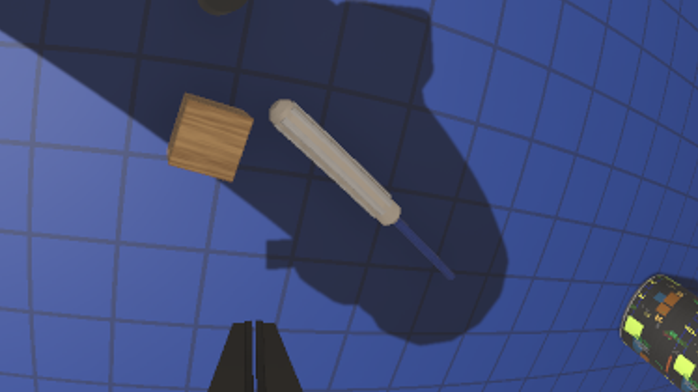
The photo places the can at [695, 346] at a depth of 28.1 cm.
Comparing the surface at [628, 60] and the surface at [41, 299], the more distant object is the surface at [628, 60].
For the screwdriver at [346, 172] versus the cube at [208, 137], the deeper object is the screwdriver.
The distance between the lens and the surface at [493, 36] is 22.6 cm.
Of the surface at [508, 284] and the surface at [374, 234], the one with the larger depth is the surface at [508, 284].
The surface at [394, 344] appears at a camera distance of 26.4 cm.
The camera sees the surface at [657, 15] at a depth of 26.7 cm.
